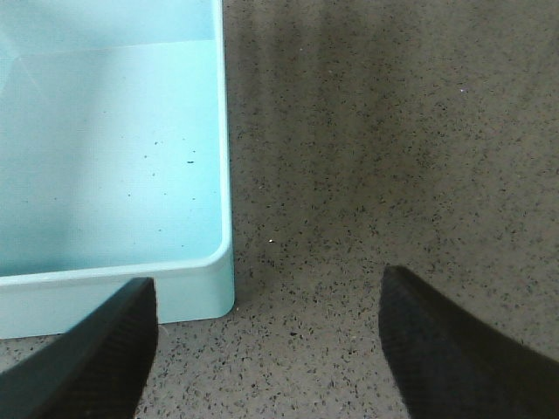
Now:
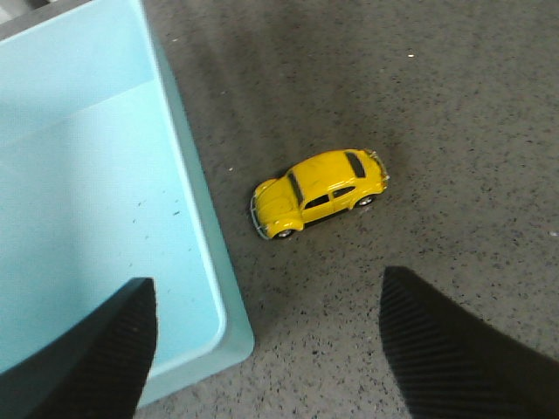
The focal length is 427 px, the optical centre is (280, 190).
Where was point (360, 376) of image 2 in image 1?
[334, 372]
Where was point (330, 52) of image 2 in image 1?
[383, 66]
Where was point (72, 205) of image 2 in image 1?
[87, 126]
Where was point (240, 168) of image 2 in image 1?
[266, 141]
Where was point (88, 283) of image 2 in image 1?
[78, 202]
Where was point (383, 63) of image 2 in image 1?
[433, 89]
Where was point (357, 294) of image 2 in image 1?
[353, 291]
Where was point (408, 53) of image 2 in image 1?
[459, 87]
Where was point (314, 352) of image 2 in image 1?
[293, 333]
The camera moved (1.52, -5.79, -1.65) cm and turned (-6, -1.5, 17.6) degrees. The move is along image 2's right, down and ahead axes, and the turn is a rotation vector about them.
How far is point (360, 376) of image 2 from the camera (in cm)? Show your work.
In image 1: (334, 372)
Lens distortion: small
With the camera's turn undone = (334, 372) rotated by (6, 1.5, -17.6) degrees = (387, 297)
Disparity in y = 297 - 376 = -79 px
Pixels from centre = 297 - 190 = 107 px
Depth = (focal length · move down - pixels from centre · move ahead) / disparity = (427 · (-5.79) - 107 · (-1.65)) / (-79) = (-2472.33 - (-176.55)) / (-79) = -2295.78 / (-79) = 29.1 cm
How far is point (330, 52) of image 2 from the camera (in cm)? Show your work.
In image 1: (383, 66)
Lens distortion: small
With the camera's turn undone = (383, 66) rotated by (6, 1.5, -17.6) degrees = (348, -13)
Disparity in y = -13 - 52 = -65 px
Pixels from centre = -13 - 190 = -203 px
Depth = (focal length · move down - pixels from centre · move ahead) / disparity = (427 · (-5.79) - (-203) · (-1.65)) / (-65) = (-2472.33 - 334.95) / (-65) = -2807.28 / (-65) = 43.2 cm
